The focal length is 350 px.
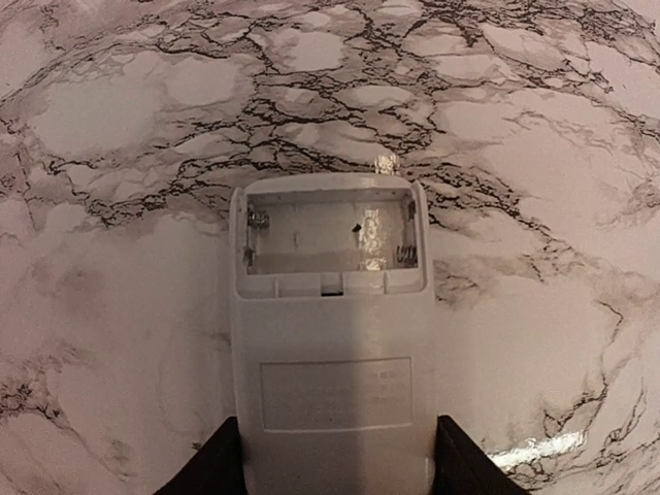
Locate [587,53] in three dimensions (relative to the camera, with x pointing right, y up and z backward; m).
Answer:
(0.120, 0.096, -0.117)

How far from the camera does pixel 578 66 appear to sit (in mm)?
115

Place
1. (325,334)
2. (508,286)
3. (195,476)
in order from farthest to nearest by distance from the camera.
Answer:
(508,286)
(325,334)
(195,476)

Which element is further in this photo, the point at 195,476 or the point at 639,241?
the point at 639,241

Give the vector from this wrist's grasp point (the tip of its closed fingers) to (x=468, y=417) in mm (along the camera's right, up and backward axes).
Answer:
(41, 2, -4)

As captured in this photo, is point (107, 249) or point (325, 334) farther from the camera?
point (107, 249)

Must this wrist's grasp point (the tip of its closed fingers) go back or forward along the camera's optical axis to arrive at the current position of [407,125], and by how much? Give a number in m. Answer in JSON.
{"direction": "forward", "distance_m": 0.018}

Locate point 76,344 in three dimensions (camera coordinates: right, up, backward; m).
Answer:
(-0.096, -0.033, -0.101)

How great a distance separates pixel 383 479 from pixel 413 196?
76 millimetres

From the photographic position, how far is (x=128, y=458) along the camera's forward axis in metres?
0.10

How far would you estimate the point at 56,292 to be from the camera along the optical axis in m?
0.10

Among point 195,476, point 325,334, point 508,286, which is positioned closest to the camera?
point 195,476

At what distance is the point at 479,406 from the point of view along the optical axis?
9.7 centimetres

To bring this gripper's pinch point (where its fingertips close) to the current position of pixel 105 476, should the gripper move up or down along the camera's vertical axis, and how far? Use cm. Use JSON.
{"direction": "down", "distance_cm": 3.1}

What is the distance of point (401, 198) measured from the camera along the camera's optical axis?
0.09 meters

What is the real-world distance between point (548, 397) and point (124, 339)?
14.6cm

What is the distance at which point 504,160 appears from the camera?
0.356 ft

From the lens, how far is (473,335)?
100 mm

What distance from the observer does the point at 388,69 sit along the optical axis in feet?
0.38

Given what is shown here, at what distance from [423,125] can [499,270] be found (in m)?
0.06

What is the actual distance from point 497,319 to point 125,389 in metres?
0.13

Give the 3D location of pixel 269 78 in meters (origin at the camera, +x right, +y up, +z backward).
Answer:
(-0.024, 0.064, -0.114)

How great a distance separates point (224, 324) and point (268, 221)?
0.04 meters

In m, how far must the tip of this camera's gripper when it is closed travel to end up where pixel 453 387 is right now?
0.04

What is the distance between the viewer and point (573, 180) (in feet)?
0.35

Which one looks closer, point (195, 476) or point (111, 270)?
point (195, 476)

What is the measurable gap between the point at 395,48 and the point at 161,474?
17.7 centimetres
